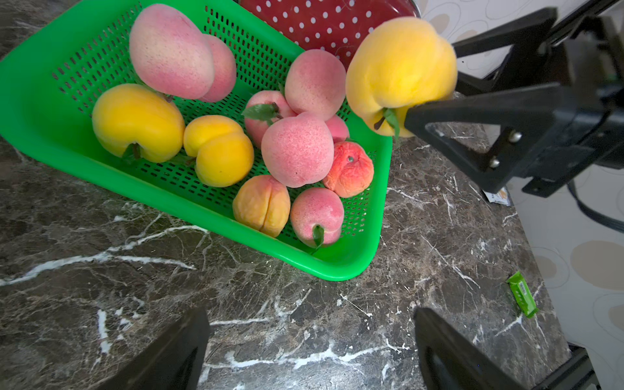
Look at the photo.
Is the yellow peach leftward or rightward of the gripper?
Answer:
Right.
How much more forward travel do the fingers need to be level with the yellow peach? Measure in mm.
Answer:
Approx. 103 mm.
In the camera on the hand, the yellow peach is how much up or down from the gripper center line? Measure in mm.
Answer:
Up 91 mm.
